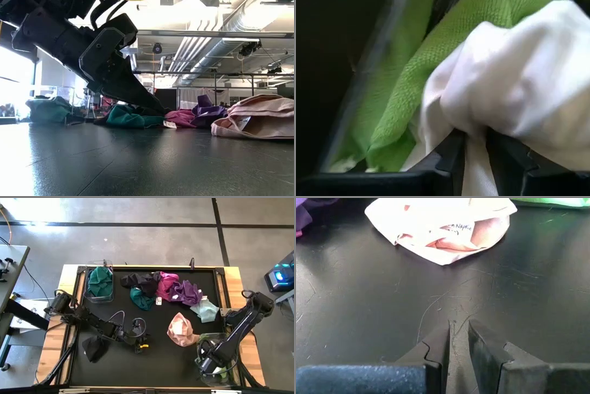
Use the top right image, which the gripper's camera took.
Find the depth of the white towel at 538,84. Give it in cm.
8.6 cm
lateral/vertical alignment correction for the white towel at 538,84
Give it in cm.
2.5 cm to the right / 3.3 cm up
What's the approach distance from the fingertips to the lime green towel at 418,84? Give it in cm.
1.2 cm
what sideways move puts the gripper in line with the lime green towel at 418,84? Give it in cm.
3.6 cm to the left
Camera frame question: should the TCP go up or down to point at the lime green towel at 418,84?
Up
